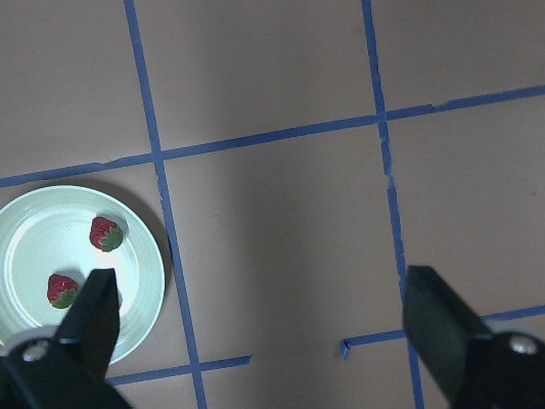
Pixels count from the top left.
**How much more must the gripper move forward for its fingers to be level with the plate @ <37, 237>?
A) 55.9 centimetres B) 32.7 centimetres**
B)

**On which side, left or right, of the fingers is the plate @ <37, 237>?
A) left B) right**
A)

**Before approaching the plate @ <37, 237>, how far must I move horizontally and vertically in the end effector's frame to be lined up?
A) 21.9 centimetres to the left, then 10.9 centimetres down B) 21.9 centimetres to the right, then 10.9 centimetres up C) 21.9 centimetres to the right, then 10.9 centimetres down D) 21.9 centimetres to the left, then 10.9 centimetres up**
A)

